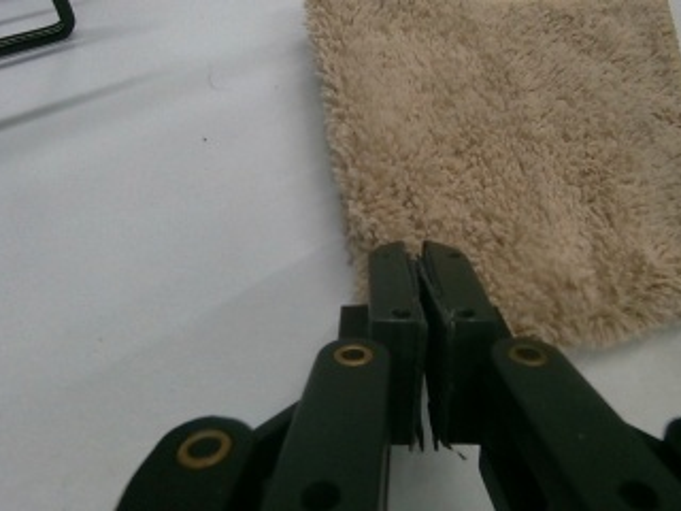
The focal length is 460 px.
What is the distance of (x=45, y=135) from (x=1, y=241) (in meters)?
0.034

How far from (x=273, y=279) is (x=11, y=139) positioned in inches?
3.23

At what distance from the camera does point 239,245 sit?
12.2 cm

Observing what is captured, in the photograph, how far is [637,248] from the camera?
106mm

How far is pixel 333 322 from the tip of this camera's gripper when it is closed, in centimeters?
2.0

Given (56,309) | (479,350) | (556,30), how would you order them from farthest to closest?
1. (556,30)
2. (56,309)
3. (479,350)

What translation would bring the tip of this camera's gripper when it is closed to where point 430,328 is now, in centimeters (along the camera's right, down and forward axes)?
(0.0, 0.5, -3.2)

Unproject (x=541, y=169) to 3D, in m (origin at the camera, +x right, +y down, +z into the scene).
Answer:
(0.052, -0.022, 0.116)

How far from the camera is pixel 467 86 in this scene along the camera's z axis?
12.8 centimetres

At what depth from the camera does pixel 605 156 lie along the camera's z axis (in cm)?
12.3

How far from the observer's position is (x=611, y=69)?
0.487ft

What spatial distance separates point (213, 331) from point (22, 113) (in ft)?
0.281

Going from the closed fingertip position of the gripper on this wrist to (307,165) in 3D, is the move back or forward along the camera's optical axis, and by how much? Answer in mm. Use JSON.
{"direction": "forward", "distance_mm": 24}

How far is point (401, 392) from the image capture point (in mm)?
76

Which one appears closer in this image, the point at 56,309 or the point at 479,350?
the point at 479,350

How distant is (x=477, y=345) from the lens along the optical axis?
7.1cm

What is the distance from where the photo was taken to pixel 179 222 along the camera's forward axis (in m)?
0.123

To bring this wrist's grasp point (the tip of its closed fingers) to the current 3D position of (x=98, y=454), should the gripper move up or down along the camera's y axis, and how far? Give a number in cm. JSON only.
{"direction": "down", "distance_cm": 3.3}

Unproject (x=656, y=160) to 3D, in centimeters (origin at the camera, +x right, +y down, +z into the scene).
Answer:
(9.1, -2.7, 12.7)

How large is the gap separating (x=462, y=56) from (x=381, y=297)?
0.090 metres

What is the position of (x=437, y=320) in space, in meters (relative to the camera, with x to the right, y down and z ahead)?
(0.016, 0.011, 0.077)

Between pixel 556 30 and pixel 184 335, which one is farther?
pixel 556 30

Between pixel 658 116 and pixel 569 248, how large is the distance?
0.072 meters

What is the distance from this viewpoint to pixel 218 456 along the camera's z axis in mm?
57

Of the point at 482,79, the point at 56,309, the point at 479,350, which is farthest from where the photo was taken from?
the point at 482,79
